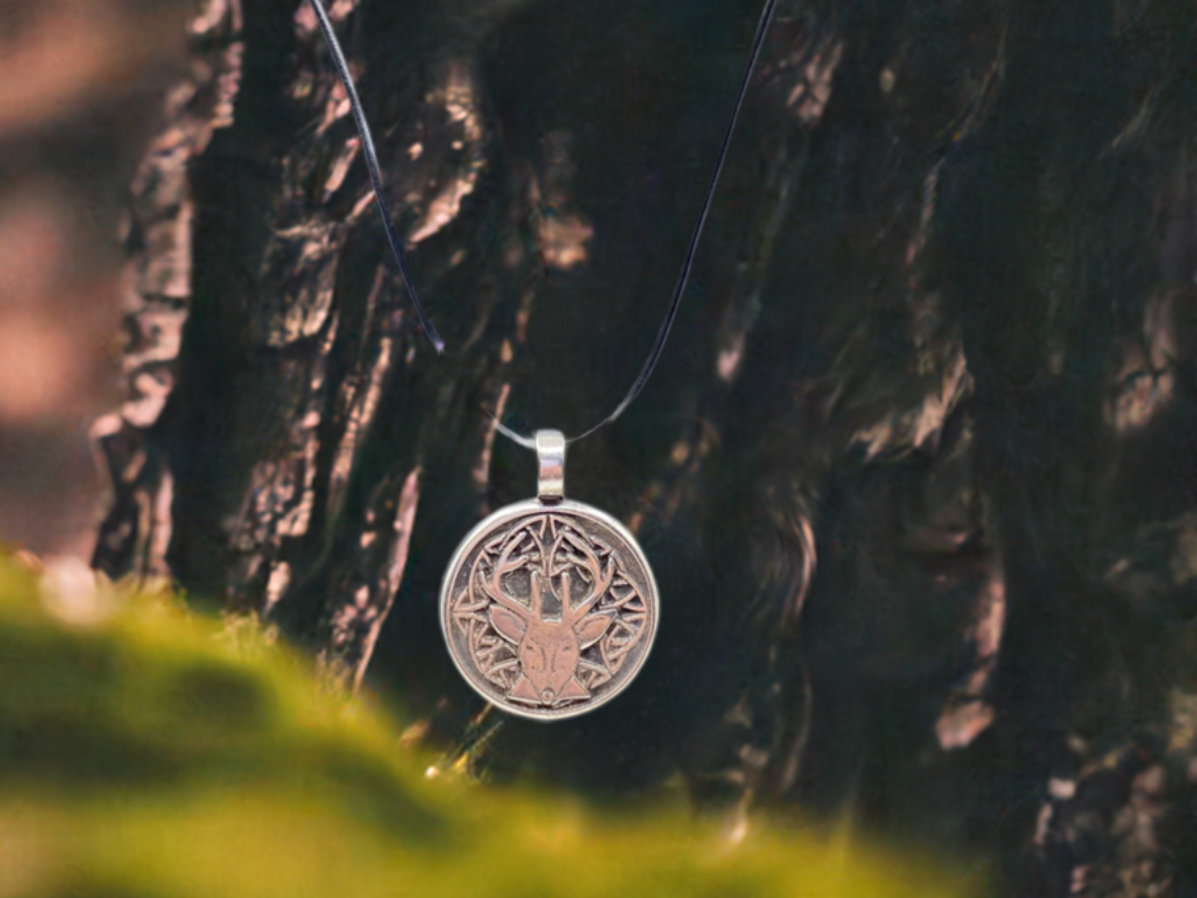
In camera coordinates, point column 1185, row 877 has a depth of 26.6 cm.
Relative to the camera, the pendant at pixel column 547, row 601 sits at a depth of 26.0 cm.
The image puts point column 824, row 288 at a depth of 26.2 cm.
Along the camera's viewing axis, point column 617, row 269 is 26.2 cm out.
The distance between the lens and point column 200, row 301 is 25.8 cm.
